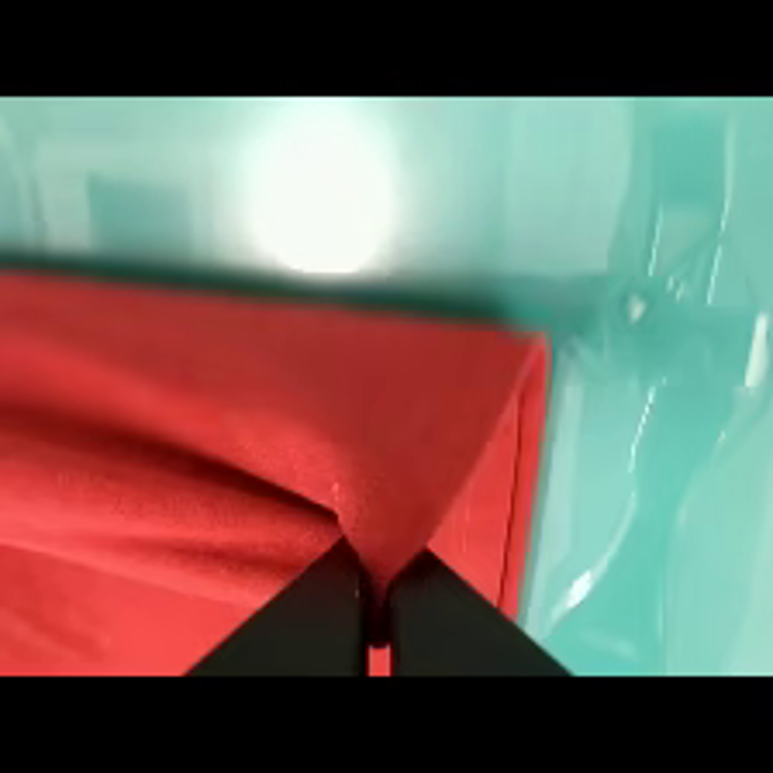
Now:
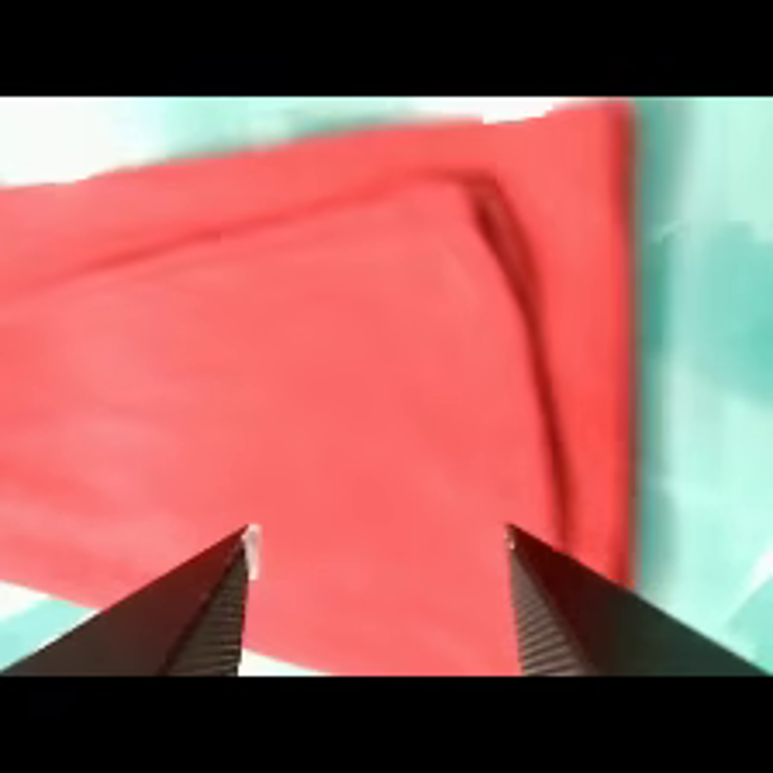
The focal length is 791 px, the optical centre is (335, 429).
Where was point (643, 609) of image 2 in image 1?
on the gripper
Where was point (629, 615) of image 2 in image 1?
on the gripper
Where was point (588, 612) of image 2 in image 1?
on the gripper
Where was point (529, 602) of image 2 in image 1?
on the gripper
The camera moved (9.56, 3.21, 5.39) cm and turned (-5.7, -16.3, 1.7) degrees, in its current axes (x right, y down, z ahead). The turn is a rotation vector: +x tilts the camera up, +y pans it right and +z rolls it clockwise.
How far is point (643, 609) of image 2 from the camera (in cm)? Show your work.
In image 1: it moves with the camera, so can't triangulate
Depth by eye ≈ 12.9 cm
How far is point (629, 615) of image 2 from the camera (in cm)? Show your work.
In image 1: it moves with the camera, so can't triangulate
Depth by eye ≈ 12.5 cm
